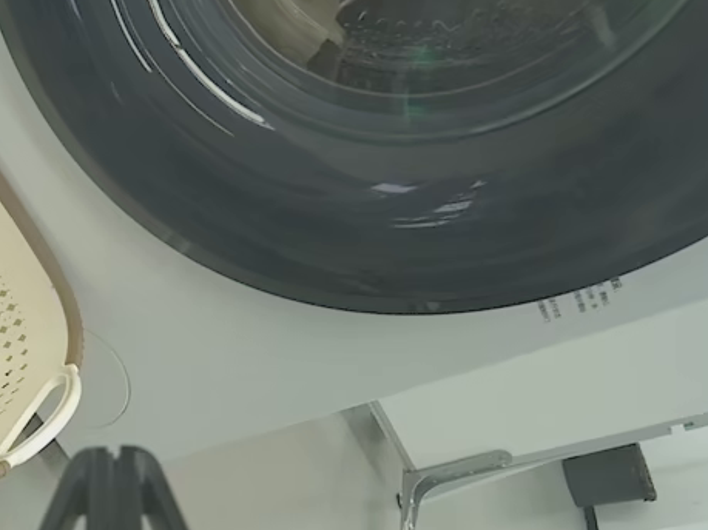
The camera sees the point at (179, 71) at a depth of 44.5 cm.
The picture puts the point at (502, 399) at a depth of 132.0 cm.
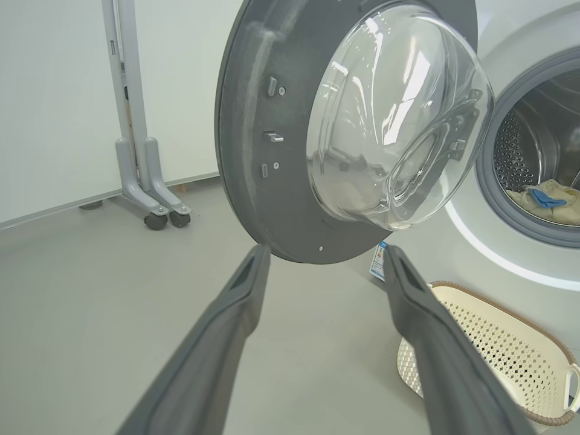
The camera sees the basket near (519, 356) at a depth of 53.6 cm.
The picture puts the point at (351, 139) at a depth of 30.5 cm.
